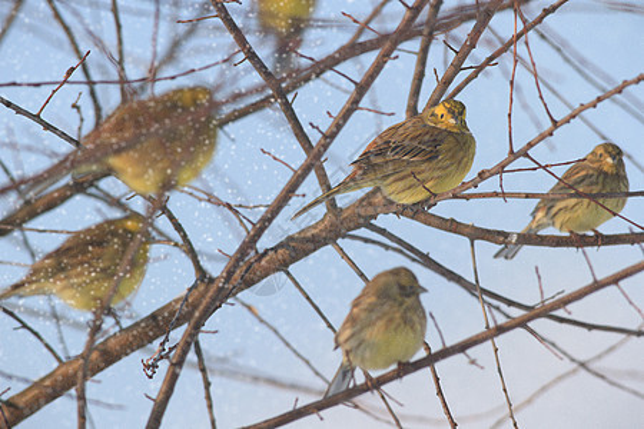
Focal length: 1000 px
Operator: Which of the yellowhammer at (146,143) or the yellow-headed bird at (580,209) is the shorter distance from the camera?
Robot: The yellowhammer is closer.
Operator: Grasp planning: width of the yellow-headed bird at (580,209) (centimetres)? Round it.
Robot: Approximately 6 centimetres.
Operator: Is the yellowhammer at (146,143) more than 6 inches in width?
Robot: no
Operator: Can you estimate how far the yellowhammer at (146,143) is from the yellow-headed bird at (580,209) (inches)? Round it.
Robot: roughly 19 inches
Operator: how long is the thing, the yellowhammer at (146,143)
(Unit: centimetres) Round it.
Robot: Roughly 15 centimetres at its longest.
